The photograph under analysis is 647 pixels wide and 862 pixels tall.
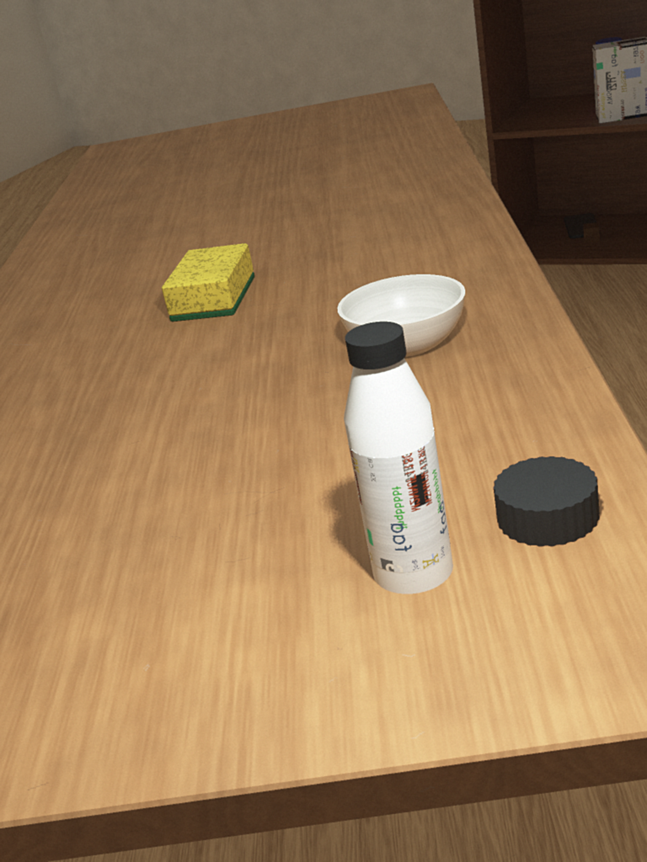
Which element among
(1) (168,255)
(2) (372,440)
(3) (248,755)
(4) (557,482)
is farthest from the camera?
(1) (168,255)

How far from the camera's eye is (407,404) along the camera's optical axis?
545 mm

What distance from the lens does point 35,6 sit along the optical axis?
4644 millimetres

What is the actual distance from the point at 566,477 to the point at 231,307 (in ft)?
1.54

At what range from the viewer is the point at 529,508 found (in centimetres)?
60.3

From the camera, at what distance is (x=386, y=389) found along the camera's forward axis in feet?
1.77

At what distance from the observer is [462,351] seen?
0.85m

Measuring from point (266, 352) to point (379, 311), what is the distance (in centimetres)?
10.3

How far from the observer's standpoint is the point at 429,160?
136.6 centimetres

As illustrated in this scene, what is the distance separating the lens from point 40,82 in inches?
185.61

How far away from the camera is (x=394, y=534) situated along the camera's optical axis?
575 millimetres

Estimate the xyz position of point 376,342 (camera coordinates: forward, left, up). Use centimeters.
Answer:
(53.3, -2.6, 4.4)

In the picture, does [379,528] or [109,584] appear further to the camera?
[109,584]

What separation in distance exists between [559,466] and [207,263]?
0.52 meters

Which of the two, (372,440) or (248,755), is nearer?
(248,755)

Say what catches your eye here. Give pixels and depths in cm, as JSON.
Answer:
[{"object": "sponge", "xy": [209, 283], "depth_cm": 99.7}, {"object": "cap", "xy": [547, 501], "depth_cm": 60.6}]

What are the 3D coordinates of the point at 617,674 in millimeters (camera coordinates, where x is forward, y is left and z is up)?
(511, -141, -117)

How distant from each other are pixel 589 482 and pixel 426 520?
10.8cm
